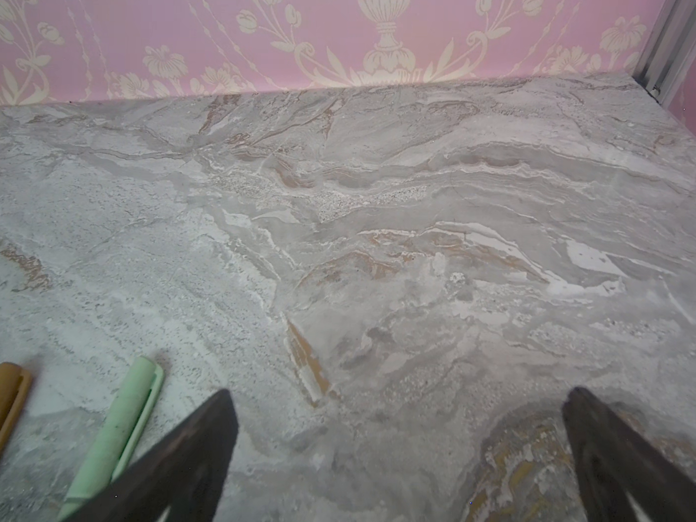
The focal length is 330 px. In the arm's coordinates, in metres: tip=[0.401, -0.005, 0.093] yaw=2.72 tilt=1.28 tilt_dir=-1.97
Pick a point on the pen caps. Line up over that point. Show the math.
Pen caps: pixel (136, 391)
Where the gripper would land: (406, 477)
Offset right in the picture ≈ -0.136 m
Offset up in the picture ≈ 0.030 m
Picture right, in the arm's axes = (cos(yaw), sin(yaw)) = (cos(2.72), sin(2.72)) = (-0.912, 0.409)
Picture up, in the arm's axes = (-sin(yaw), cos(yaw)) = (-0.409, -0.912)
Move = offset right × picture right + offset up × picture up = -0.136 × (-0.912, 0.409) + 0.030 × (-0.409, -0.912) = (0.112, -0.083) m
New position = tip + move = (0.401, -0.005) + (0.112, -0.083) = (0.513, -0.088) m
Length of the move = √(0.112² + (-0.083)²) = 0.139 m
Lined up already (within 0.02 m)? 0.139 ≥ 0.02, so no
